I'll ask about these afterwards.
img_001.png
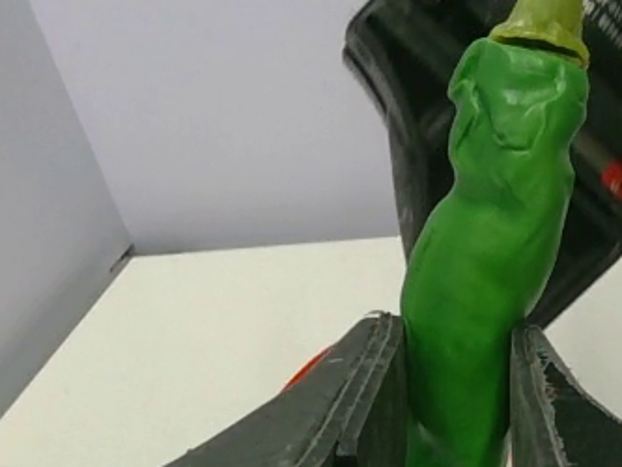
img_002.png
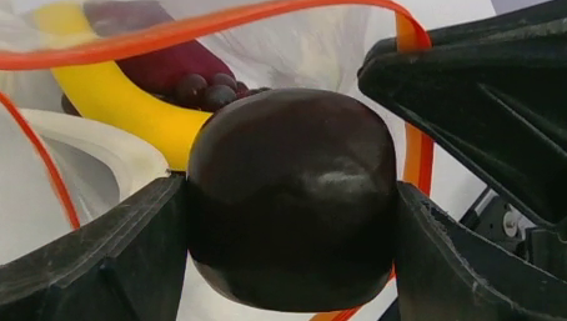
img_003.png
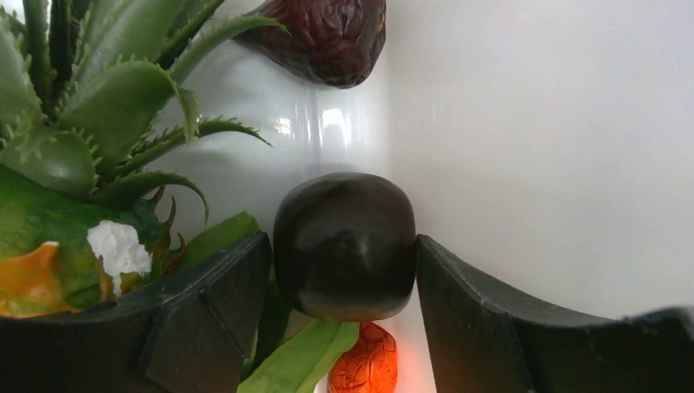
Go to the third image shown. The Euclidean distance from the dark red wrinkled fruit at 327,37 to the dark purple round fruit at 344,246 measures 7.3 centimeters.
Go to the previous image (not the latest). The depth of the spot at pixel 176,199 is 13.1 centimeters.
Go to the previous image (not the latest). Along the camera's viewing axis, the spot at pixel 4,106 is 32.6 centimeters out.
